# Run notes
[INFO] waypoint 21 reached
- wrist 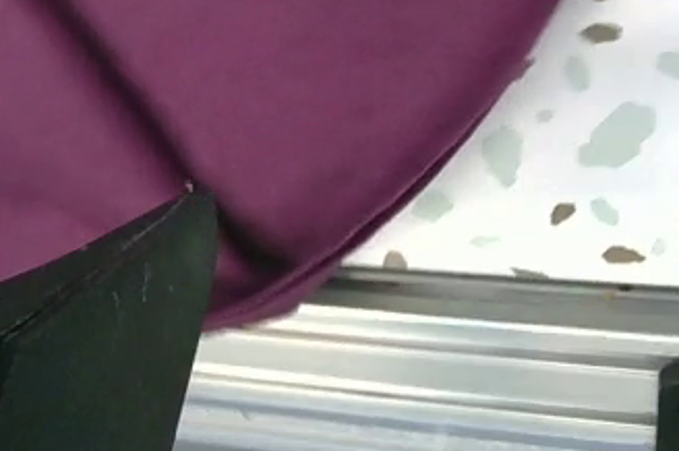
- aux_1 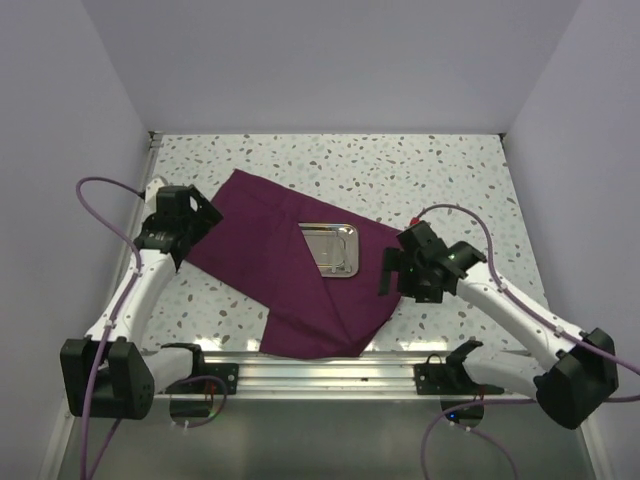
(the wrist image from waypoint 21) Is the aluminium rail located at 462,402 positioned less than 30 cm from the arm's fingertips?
yep
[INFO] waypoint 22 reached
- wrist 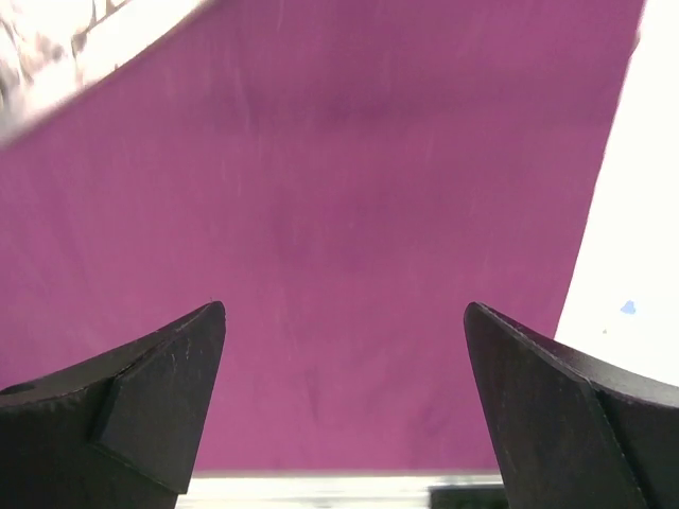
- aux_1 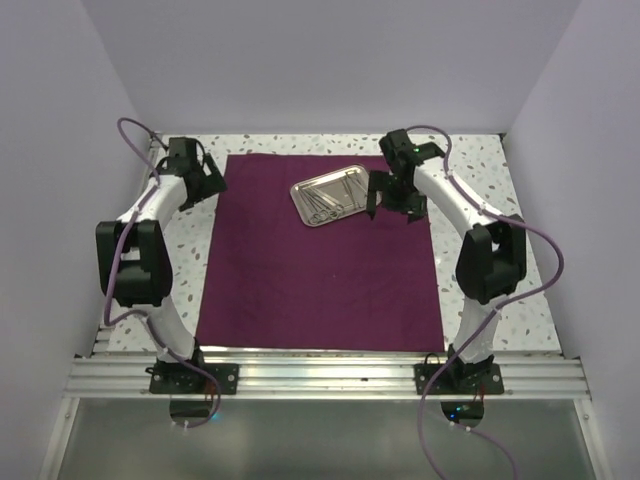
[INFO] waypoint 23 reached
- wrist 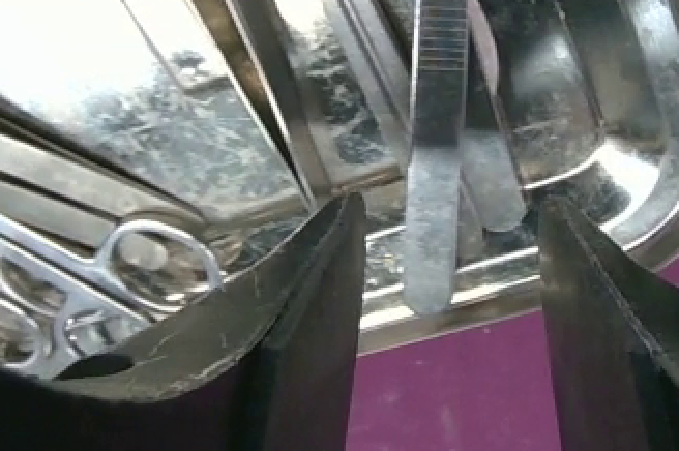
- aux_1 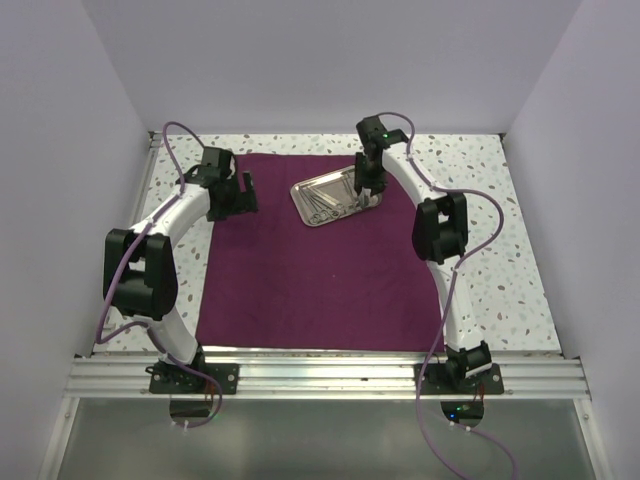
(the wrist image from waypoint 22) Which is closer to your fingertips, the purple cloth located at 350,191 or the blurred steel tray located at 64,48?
purple cloth
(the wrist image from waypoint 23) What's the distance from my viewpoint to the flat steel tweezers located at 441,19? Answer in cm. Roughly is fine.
15
